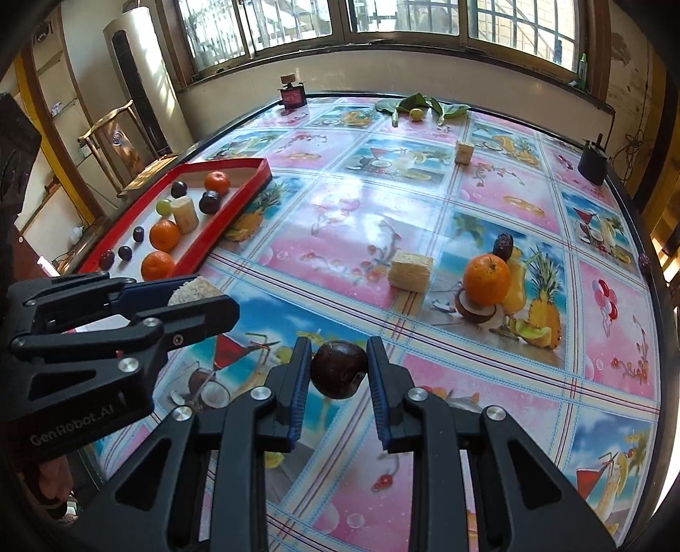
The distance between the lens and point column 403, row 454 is 12.0 cm.
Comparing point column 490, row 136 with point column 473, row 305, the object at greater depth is point column 490, row 136.
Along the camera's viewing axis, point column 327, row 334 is 17.3 cm out.
